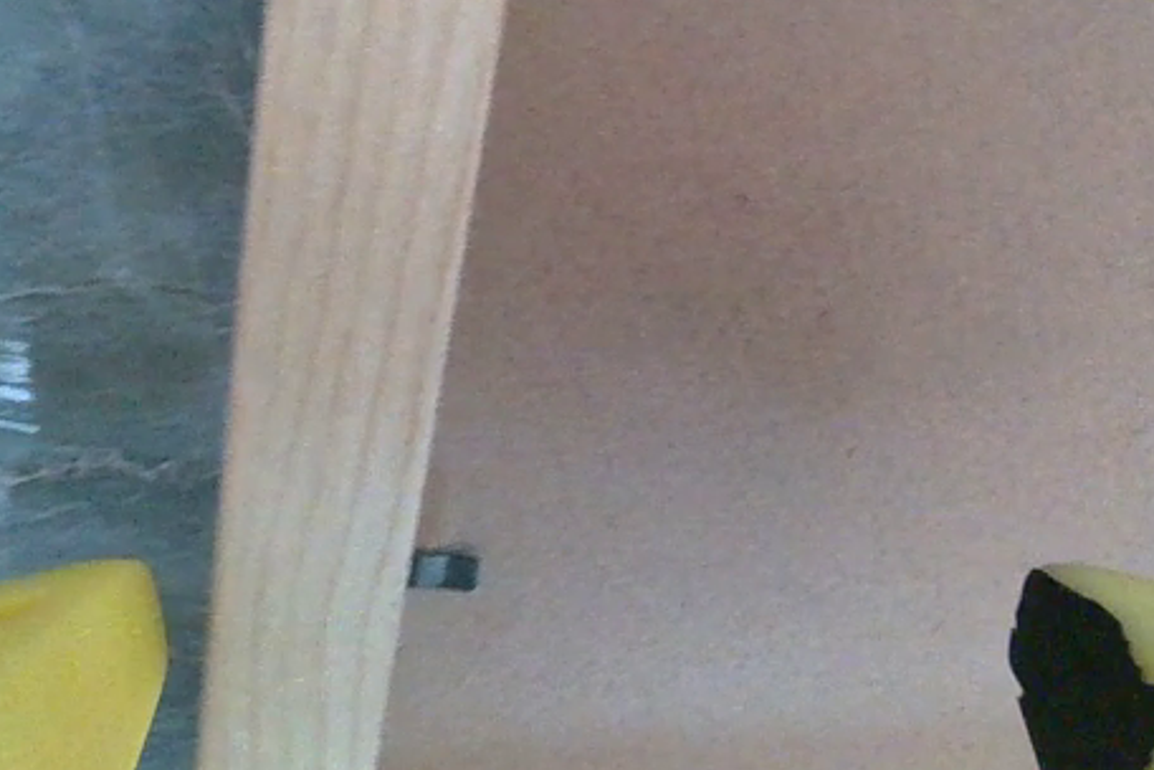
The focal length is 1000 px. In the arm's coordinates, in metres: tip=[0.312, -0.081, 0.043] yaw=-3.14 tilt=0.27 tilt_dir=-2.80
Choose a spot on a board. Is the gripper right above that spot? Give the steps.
Board: pixel (917, 145)
Spot straight below the gripper: (522, 439)
Error right in the picture ~ 0.050 m
Error up in the picture ~ 0.034 m
Picture right, in the arm's axes = (cos(yaw), sin(yaw)) = (cos(-3.14), sin(-3.14)) = (-1.000, -0.002)
Picture up, in the arm's axes = (-sin(yaw), cos(yaw)) = (0.002, -1.000)
Move = error right * picture right + error up * picture up = 0.050 * (-1.000, -0.002) + 0.034 * (0.002, -1.000) = (-0.050, -0.034) m
Target = tip + move = (0.312, -0.081) + (-0.050, -0.034) = (0.262, -0.115) m
Distance to move = sqrt((-0.050)**2 + (-0.034)**2) = 0.060 m
Lined up (within 0.02 m)? 0.060 >= 0.02, so no
